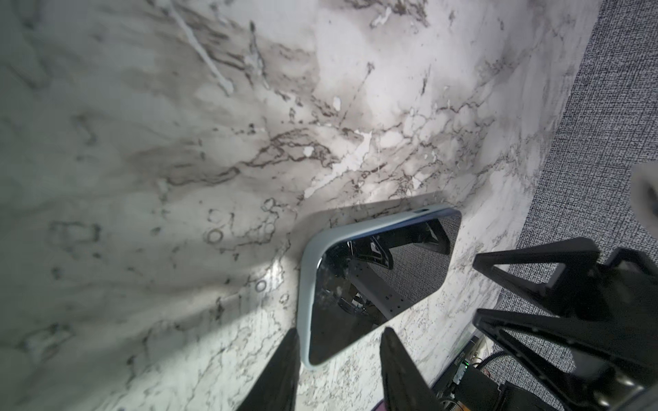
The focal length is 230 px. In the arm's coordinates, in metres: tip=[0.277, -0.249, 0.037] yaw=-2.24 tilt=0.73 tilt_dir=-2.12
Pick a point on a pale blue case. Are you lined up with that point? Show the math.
Pale blue case: pixel (305, 302)
Going straight down, the gripper lands at: (302, 309)
Gap right in the image ≈ 0.002 m
Gap up in the image ≈ 0.003 m
Image right, in the arm's axes = (cos(yaw), sin(yaw)) = (cos(-2.24), sin(-2.24)) = (-0.620, -0.784)
Image up, in the arm's axes = (-sin(yaw), cos(yaw)) = (0.784, -0.620)
Move = gap right * image right + gap up * image up = 0.002 * (-0.620, -0.784) + 0.003 * (0.784, -0.620) = (0.001, -0.003) m
Target = tip + move = (0.277, -0.249) + (0.001, -0.003) = (0.278, -0.252) m
Length of the move = sqrt(0.001^2 + (-0.003)^2) = 0.003 m
Lined up (within 0.02 m)? 0.003 < 0.02, so yes
